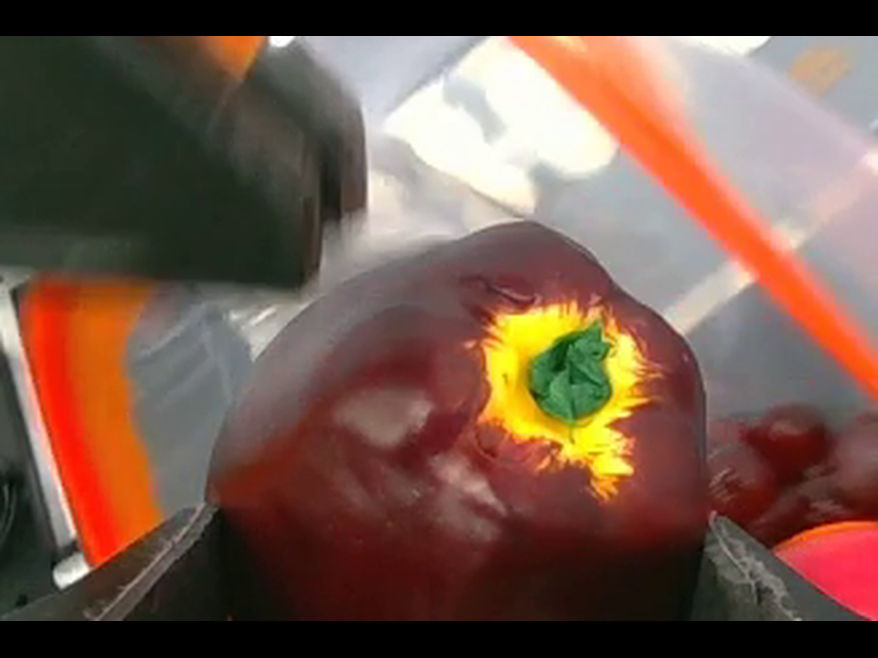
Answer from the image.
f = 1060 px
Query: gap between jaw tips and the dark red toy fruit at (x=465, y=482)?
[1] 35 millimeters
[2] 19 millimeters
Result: [1] 35 millimeters
